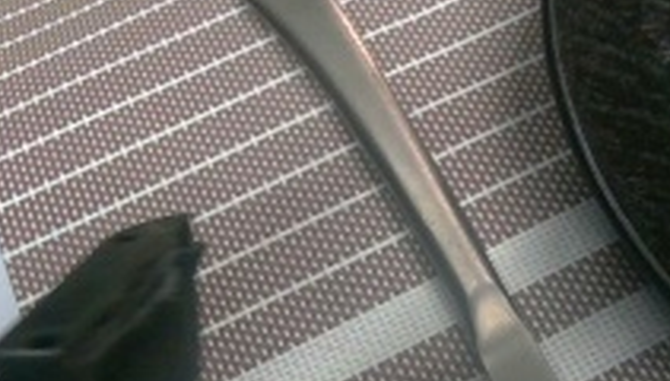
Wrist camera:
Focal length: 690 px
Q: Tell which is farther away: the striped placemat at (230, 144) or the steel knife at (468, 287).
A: the striped placemat
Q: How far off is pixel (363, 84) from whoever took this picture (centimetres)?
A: around 16.9cm
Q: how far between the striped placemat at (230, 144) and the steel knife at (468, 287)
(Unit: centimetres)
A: around 6.7cm
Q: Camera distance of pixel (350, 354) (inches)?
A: around 5.6in
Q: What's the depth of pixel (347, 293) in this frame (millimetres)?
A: around 148mm
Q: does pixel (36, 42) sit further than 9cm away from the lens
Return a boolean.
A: true
